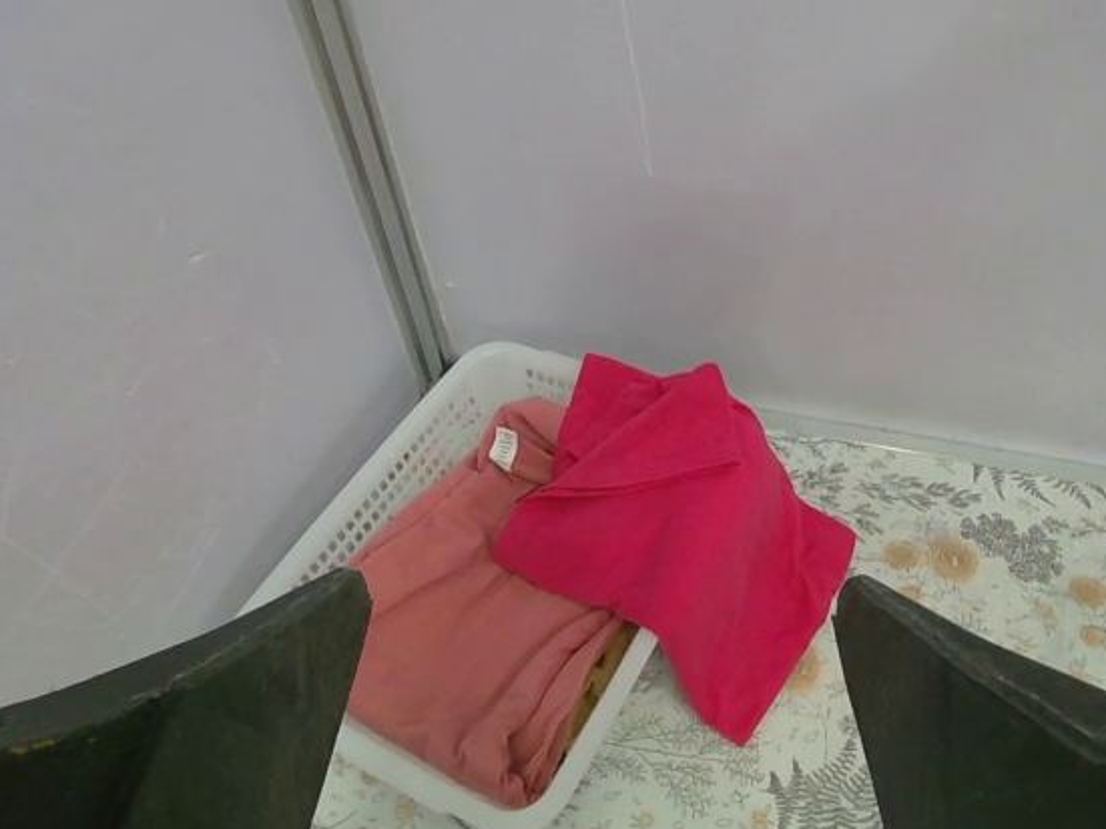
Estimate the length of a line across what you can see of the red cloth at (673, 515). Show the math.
Real span ≈ 25.5 cm
Edges: (562, 429), (818, 627)
Apparent span = sqrt((818 - 562)^2 + (627 - 429)^2) = 324 px
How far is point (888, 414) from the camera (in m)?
0.736
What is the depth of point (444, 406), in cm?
65.6
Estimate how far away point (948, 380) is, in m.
0.682
